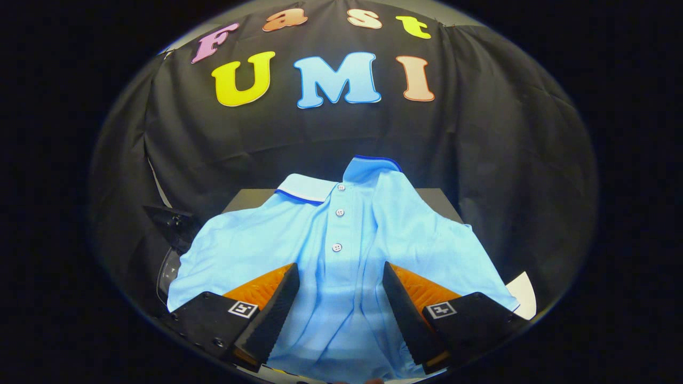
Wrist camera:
The camera's distance to the surface at 471,176 is greater than its distance to the surface at 360,209 by 46.2 centimeters.
The Euclidean distance from the surface at 471,176 to the light blue polo shirt @ 422,235 measures 75.1 centimeters.
Of the light blue polo shirt @ 422,235 and the surface at 256,137, the one in front from the camera's view is the light blue polo shirt @ 422,235.
As the crow flies, the surface at 416,118 to the surface at 476,117 is 32.8 centimeters.
The surface at 416,118 sits 66.7 centimeters from the camera.
The range from the camera to the surface at 446,168 is 79.6 centimeters.
The distance from the camera to the surface at 476,117 is 57.8 centimeters.
From where the picture was taken, the surface at 247,196 is about 33.2 centimeters away.
